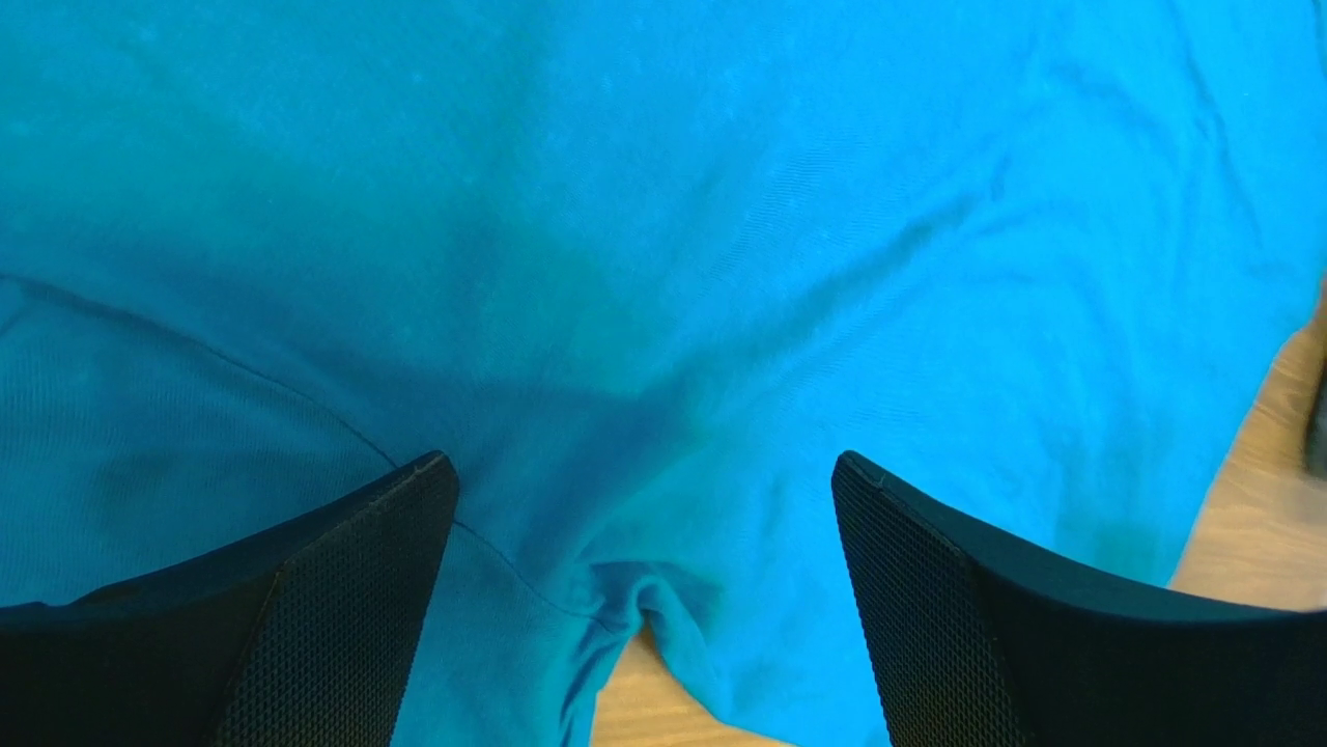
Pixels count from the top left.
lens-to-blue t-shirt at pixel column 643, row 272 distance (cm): 17
